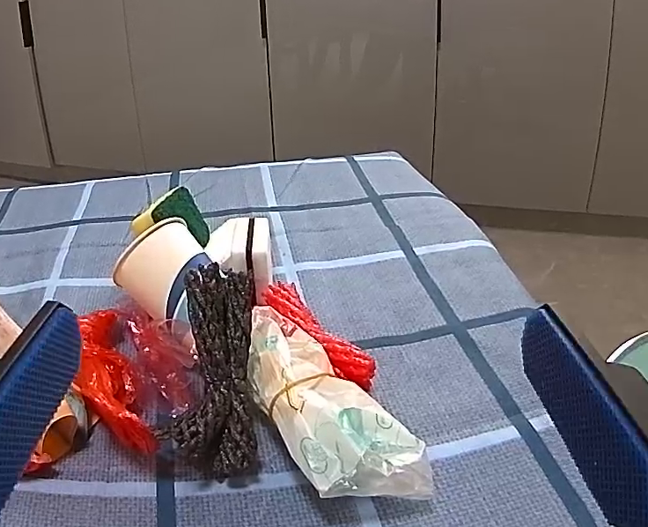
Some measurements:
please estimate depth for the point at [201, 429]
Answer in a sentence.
The depth of the point at [201, 429] is 27.3 cm.

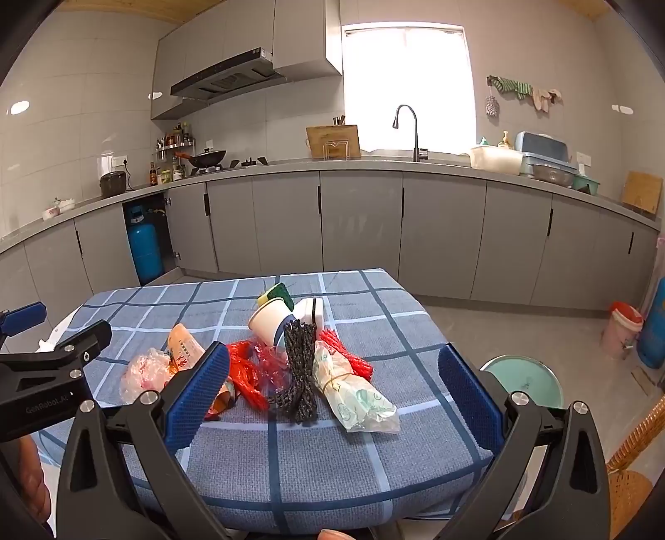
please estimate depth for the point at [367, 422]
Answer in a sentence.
The depth of the point at [367, 422] is 22.1 cm.

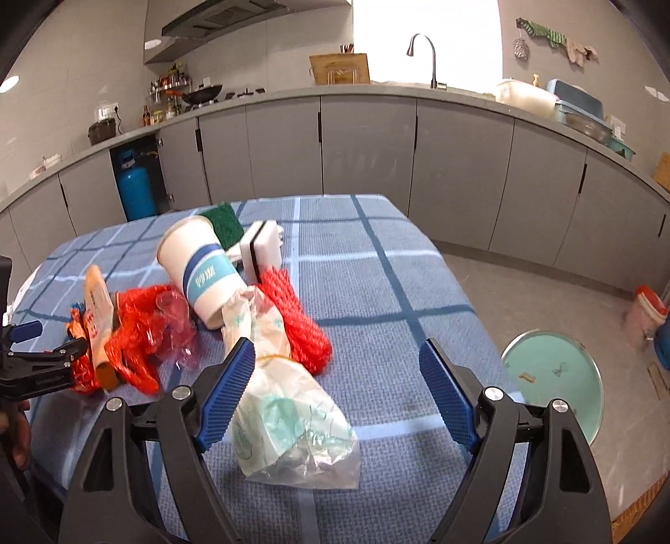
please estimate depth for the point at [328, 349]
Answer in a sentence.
The depth of the point at [328, 349] is 17.2 cm.

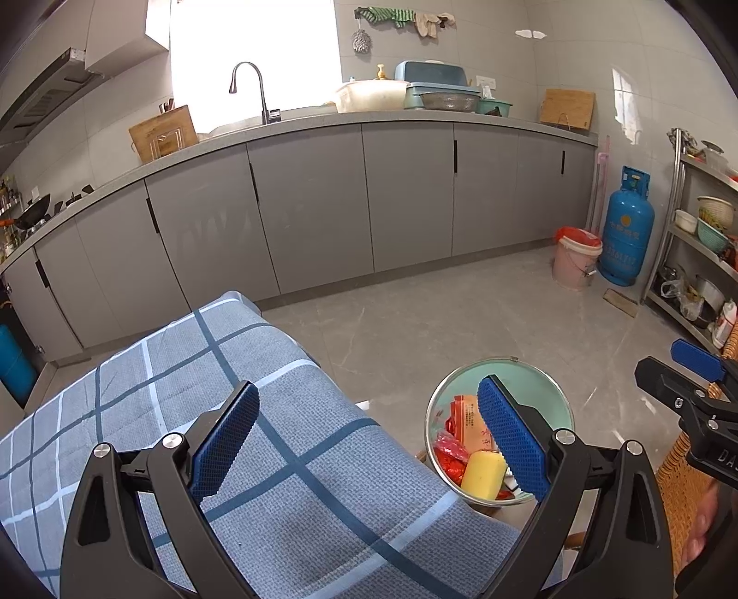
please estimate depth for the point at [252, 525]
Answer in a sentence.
The depth of the point at [252, 525] is 15.9 cm.

